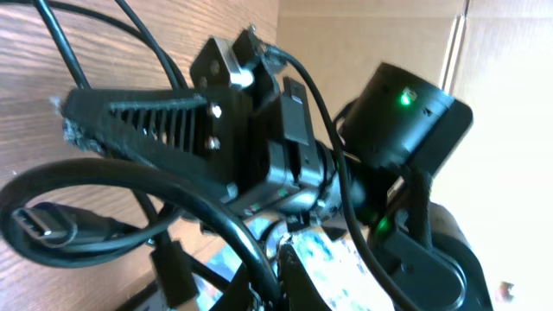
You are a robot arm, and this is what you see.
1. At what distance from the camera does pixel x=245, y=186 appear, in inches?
roughly 5.2 in
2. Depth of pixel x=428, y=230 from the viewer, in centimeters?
roughly 17.0 cm
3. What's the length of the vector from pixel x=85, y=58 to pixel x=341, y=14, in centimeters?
roughly 60.4 cm
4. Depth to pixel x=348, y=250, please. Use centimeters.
roughly 82.7 cm
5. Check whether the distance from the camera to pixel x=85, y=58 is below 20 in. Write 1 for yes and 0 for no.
1
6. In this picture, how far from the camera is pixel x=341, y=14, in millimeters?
roughly 706 mm
